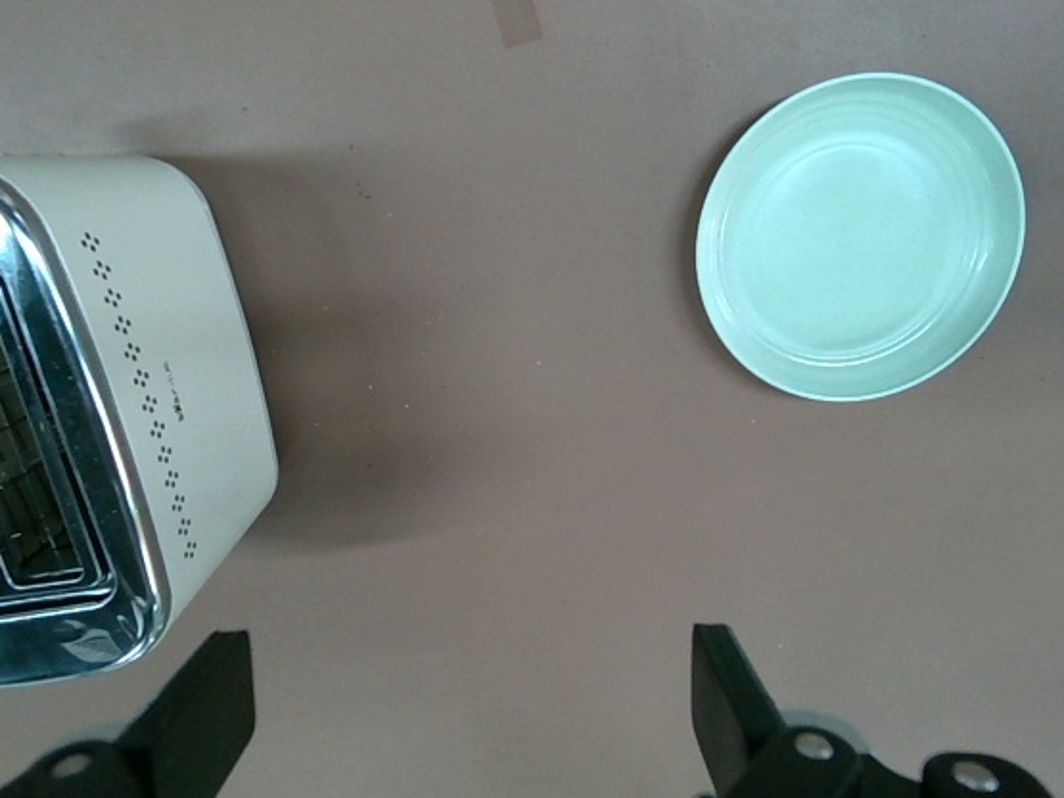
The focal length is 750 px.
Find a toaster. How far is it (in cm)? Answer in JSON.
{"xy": [89, 442], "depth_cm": 32.4}
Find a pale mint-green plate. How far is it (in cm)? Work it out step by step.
Location: (859, 234)
Opposite edges: (738, 359), (982, 115)
Apparent size = sqrt((982 - 738)^2 + (359 - 115)^2) = 345 px
Actual size: about 20.0 cm
Depth = focal length * actual size / apparent size = 750 * 20.0 / 345 = 43.5 cm
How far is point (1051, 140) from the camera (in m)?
0.455
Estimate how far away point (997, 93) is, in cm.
44.8
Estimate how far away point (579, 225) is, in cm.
47.3
